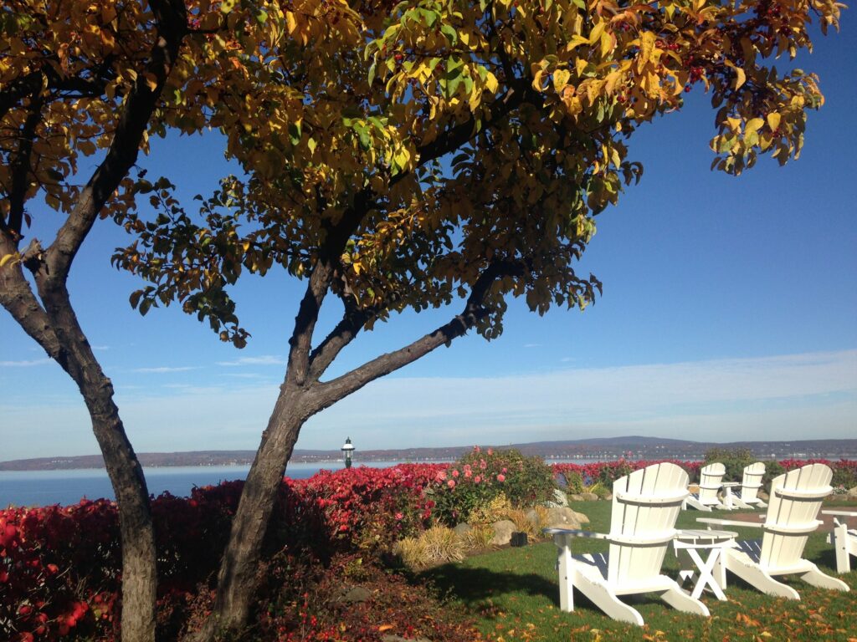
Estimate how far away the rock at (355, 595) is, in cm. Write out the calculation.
Opposite edges: (341, 597), (372, 595)
True size ≈ 27.9 cm
Apparent size = √((372 − 341)² + (597 − 595)²) = 31 px
Focal length ≈ 630 px
Distance = focal length × true size ÷ apparent size = 630 × 27.9 ÷ 31 = 567.0 cm
